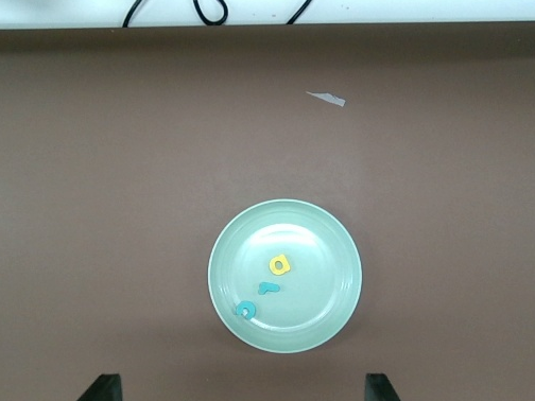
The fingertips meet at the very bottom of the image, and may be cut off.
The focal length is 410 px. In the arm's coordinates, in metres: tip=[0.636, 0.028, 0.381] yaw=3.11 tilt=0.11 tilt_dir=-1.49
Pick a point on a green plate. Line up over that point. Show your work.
Green plate: pixel (287, 320)
Spot straight below the gripper: (267, 281)
Offset right in the picture ≈ 0.025 m
Offset up in the picture ≈ -0.051 m
Picture right, in the arm's axes = (cos(yaw), sin(yaw)) = (cos(3.11), sin(3.11)) = (-1.000, 0.032)
Picture up, in the arm's axes = (-sin(yaw), cos(yaw)) = (-0.032, -1.000)
Move = offset right · picture right + offset up · picture up = 0.025 · (-1.000, 0.032) + (-0.051) · (-0.032, -1.000) = (-0.023, 0.052) m
Target = tip + move = (0.636, 0.028) + (-0.023, 0.052) = (0.613, 0.080) m
Length of the move = √((-0.023)² + 0.052²) = 0.057 m
Already lined up (within 0.02 m)? 0.057 ≥ 0.02, so no
